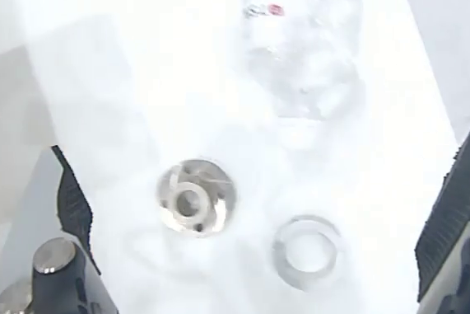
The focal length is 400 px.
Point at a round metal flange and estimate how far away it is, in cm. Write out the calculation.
Location: (194, 191)
Endpoints: (196, 159), (196, 235)
Size in the image = 235 - 159 = 76 px
Real size ≈ 5.2 cm
Distance = focal length * real size / size in the image = 400 * 5.2 / 76 = 27.4 cm
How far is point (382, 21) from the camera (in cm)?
28.4
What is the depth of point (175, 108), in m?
0.297
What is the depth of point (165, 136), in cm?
29.9
